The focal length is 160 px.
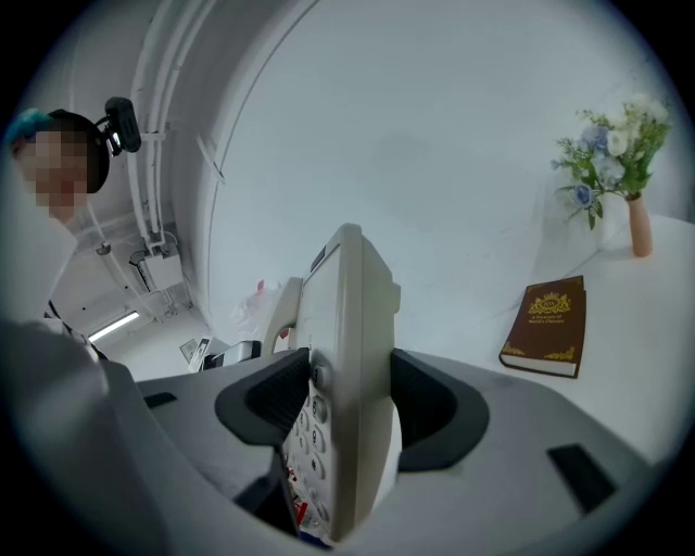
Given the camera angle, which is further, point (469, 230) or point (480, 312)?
point (480, 312)

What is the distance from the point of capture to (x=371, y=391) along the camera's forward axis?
0.290 ft

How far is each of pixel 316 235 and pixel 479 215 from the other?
51.0cm

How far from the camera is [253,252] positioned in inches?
34.12

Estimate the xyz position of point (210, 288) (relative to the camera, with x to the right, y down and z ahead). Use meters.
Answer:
(-1.819, 0.194, 1.793)

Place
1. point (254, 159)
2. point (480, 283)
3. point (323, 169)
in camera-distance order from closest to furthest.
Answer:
point (480, 283) → point (323, 169) → point (254, 159)

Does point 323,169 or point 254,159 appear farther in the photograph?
point 254,159

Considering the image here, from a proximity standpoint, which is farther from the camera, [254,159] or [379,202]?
[254,159]

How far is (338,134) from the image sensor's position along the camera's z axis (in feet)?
1.345

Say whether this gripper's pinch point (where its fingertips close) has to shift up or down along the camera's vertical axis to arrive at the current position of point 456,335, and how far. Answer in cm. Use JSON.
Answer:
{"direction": "down", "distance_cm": 13.9}

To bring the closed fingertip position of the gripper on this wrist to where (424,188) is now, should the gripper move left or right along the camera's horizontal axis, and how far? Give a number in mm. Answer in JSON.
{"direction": "right", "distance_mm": 198}

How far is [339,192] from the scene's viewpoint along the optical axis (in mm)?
485

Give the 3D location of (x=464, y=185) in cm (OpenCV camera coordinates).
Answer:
(27.5, -21.0, 31.4)

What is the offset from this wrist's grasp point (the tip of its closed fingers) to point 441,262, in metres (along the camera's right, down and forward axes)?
(0.260, -0.084, 0.303)

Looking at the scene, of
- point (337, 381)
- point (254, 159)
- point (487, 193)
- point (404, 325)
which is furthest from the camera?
point (254, 159)

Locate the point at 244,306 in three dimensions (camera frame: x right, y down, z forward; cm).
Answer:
(-48.2, 15.5, 68.8)

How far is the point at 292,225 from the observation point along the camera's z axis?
636mm

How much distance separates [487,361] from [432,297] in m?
0.231

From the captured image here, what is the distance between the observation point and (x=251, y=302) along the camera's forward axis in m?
0.706

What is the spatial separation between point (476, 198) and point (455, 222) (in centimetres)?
7.7

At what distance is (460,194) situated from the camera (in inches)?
12.87

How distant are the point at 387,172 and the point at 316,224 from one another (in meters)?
0.298

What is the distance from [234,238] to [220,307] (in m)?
1.380

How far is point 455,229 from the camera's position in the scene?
1.191ft

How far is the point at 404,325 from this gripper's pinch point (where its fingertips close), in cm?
49.4

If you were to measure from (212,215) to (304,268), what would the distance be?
105.8cm

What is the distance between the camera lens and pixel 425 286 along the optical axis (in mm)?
456
